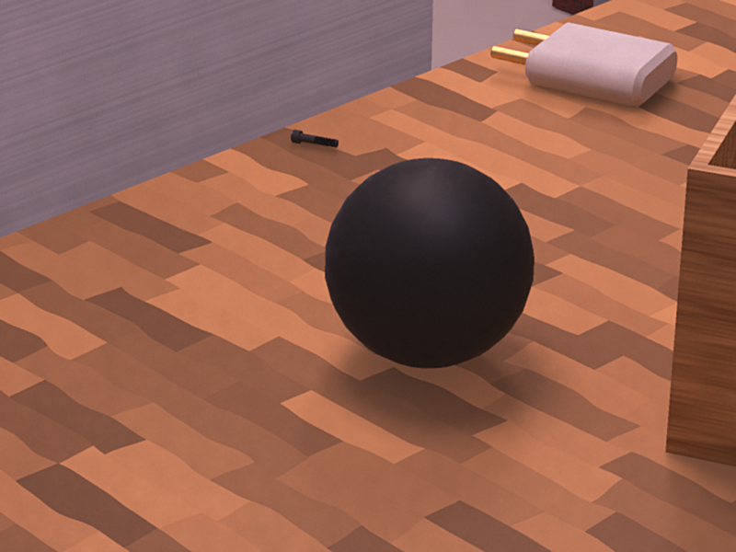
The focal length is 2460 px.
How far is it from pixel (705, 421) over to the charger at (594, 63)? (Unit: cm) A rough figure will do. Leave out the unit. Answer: 24
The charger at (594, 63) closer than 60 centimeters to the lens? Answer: no
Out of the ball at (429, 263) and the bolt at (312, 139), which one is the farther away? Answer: bolt
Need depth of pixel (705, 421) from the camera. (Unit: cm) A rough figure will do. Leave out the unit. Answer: 67
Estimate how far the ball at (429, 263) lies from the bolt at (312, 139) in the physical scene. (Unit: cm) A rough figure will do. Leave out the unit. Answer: 18
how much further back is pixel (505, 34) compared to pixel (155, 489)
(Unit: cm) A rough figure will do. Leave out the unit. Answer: 206
